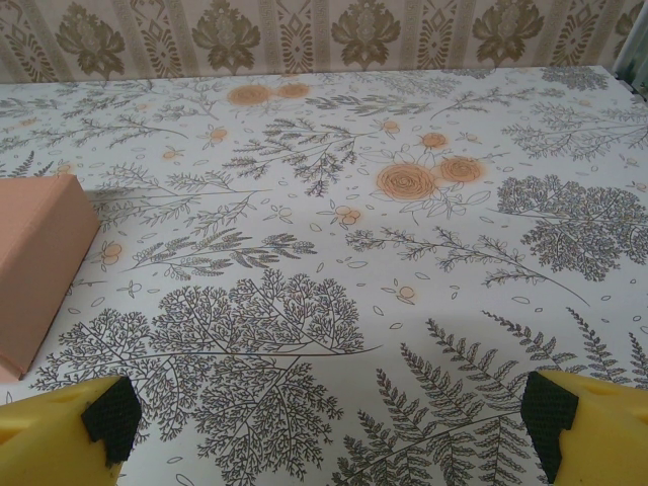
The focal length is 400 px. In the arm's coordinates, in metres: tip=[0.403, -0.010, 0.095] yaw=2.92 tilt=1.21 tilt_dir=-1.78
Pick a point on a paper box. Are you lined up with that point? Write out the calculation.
Paper box: at (48, 218)
Spot straight below the gripper: (338, 482)
Offset right in the picture ≈ -0.147 m
Offset up in the picture ≈ 0.114 m
Picture right, in the arm's axes = (cos(yaw), sin(yaw)) = (cos(2.92), sin(2.92)) = (-0.976, 0.220)
Picture up, in the arm's axes = (-sin(yaw), cos(yaw)) = (-0.220, -0.976)
Move = offset right × picture right + offset up × picture up = -0.147 × (-0.976, 0.220) + 0.114 × (-0.220, -0.976) = (0.118, -0.144) m
New position = tip + move = (0.403, -0.010) + (0.118, -0.144) = (0.521, -0.154) m
Distance to move = √(0.118² + (-0.144)²) = 0.186 m
Lined up (within 0.02 m)? 0.186 ≥ 0.02, so no
